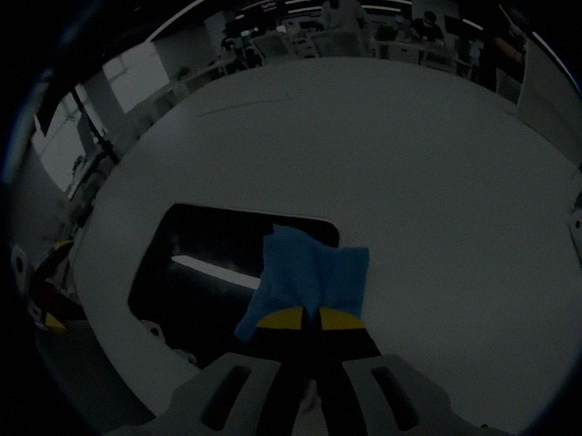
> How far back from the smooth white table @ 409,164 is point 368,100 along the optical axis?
0.107 m
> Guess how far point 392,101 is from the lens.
0.295 m
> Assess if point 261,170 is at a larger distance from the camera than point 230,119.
no
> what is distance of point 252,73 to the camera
0.663 m
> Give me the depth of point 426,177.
0.182 m
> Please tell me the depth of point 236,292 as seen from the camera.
0.143 m
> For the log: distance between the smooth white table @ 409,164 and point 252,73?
0.853 m
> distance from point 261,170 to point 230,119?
0.225 m
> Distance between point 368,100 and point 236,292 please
0.384 m
